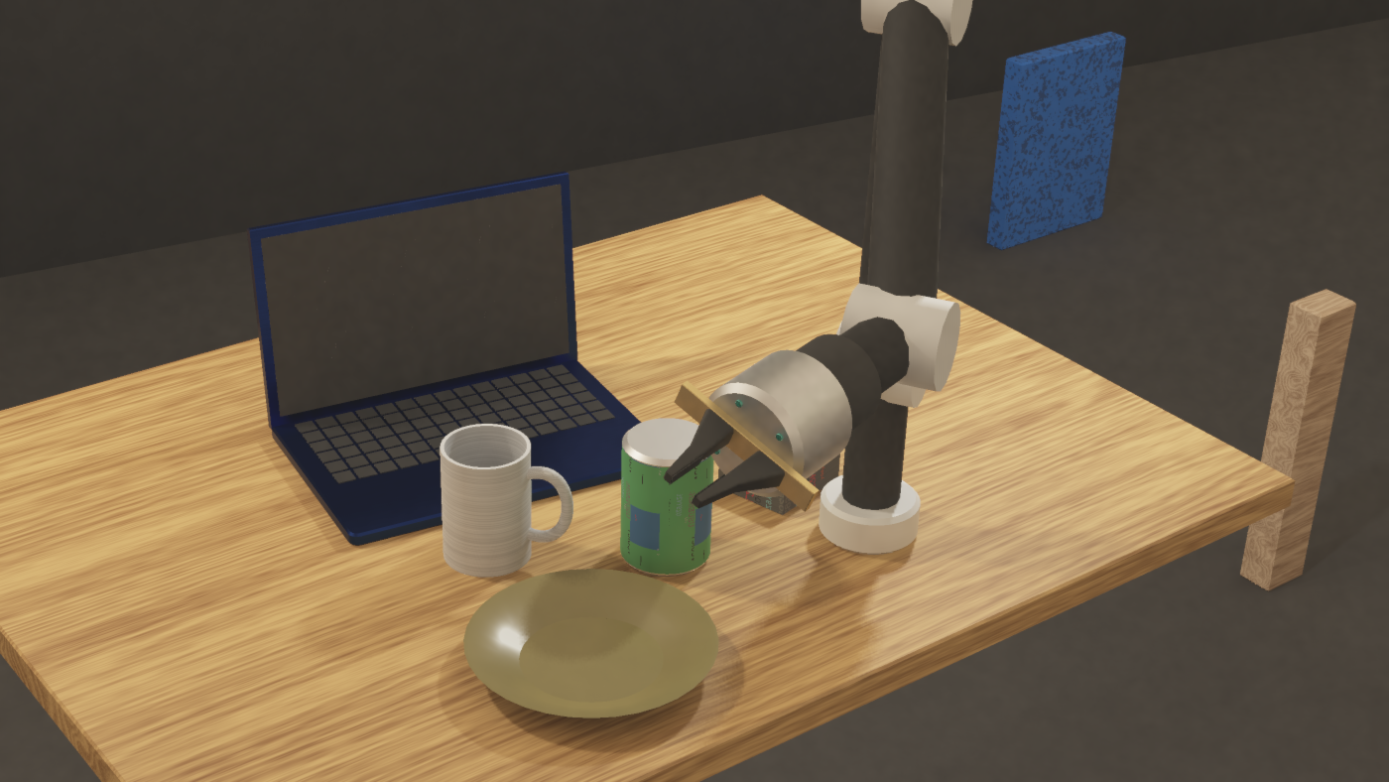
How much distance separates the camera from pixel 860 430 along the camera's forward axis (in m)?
1.723

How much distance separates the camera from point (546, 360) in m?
2.002

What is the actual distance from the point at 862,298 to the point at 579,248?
2.779 feet

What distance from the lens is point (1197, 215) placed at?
175.01 inches

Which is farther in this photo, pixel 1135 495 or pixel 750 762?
pixel 750 762

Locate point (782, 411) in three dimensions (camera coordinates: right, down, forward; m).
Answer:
(0.054, 0.013, 1.321)

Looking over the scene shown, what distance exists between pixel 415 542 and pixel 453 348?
255 millimetres

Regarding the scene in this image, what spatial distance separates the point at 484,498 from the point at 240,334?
7.450 ft

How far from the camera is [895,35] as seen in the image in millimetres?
1548

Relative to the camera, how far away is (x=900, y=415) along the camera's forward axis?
1.719 m

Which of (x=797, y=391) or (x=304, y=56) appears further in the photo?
(x=304, y=56)

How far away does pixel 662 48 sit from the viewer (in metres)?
4.529

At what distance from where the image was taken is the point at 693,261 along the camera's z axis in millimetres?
2244

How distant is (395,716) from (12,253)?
2.724 m

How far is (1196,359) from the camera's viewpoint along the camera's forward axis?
3.874 metres

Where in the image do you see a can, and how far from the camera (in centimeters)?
(662, 507), 168.5 centimeters

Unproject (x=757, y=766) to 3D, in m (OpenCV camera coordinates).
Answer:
(0.083, 0.496, 2.814)

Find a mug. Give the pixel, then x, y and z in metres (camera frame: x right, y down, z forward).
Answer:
(492, 500), at (-0.159, 0.086, 1.678)
